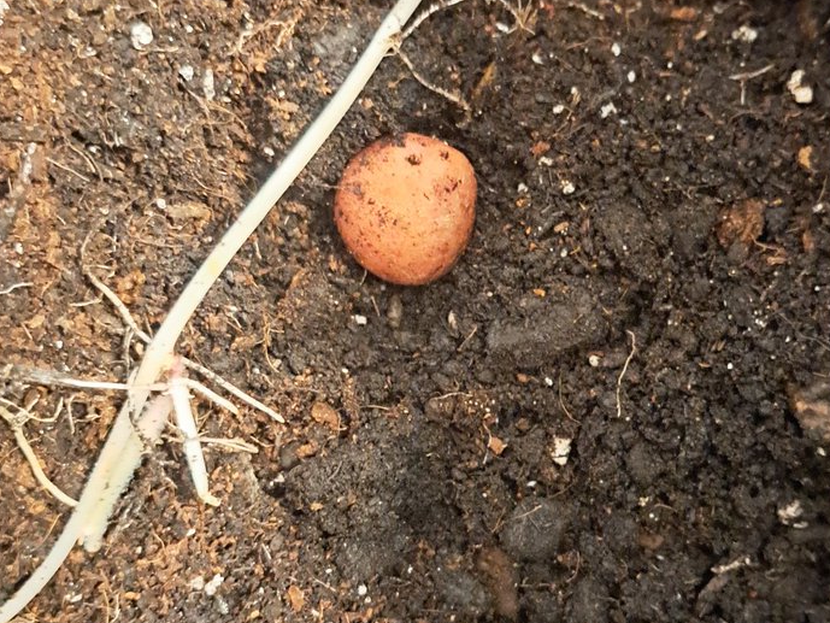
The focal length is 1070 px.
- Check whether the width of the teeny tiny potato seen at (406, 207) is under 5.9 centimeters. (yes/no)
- yes
